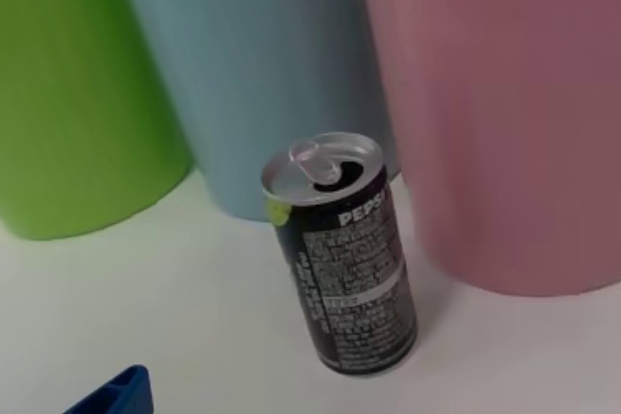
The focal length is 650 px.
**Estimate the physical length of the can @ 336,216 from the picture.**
Roughly 11.1 cm

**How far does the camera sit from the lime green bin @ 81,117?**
Roughly 42.2 cm

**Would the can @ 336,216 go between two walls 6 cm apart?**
Yes

